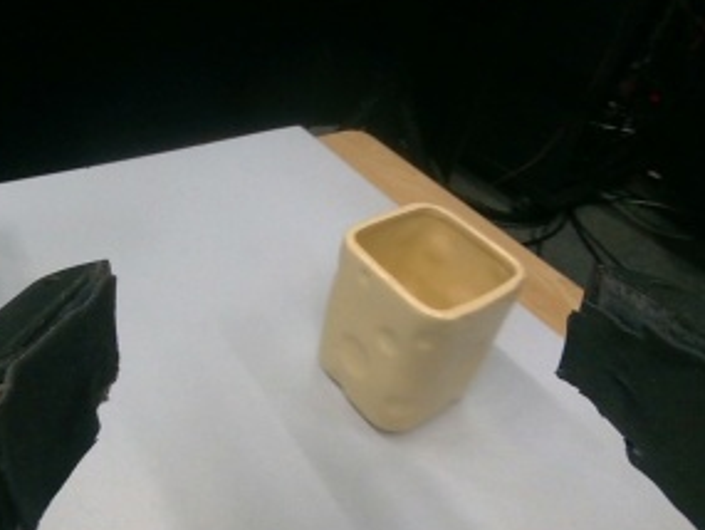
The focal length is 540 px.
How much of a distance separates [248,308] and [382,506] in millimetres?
167

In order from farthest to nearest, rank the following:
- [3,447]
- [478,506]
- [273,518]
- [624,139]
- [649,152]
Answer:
[649,152] > [624,139] > [478,506] > [273,518] > [3,447]

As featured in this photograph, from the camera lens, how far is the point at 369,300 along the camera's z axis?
0.29 m

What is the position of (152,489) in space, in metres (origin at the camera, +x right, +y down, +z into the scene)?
(-0.109, 0.122, 0.281)

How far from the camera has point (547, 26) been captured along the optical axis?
4.567 feet

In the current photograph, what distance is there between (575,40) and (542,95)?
0.16 metres

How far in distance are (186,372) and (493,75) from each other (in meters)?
1.47

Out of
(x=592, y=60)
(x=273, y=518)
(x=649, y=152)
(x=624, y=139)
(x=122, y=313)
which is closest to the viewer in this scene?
(x=273, y=518)

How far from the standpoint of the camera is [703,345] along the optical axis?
74 mm

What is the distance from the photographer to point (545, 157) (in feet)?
5.10

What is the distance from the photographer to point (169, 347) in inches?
13.92

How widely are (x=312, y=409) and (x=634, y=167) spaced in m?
1.95

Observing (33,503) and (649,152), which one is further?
(649,152)

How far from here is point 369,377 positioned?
315mm

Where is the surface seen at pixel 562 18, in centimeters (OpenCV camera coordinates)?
(50.1, -59.5, 135.5)

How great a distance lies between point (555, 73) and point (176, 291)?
4.342 feet

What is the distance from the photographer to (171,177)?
505 millimetres

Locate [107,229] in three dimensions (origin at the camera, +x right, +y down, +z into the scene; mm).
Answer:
(-207, -30, 432)

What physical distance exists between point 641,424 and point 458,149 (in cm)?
172.2

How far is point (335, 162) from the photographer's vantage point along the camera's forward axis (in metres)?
0.58

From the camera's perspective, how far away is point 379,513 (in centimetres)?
29.9

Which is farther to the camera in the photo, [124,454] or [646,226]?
[646,226]

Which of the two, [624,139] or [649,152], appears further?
[649,152]
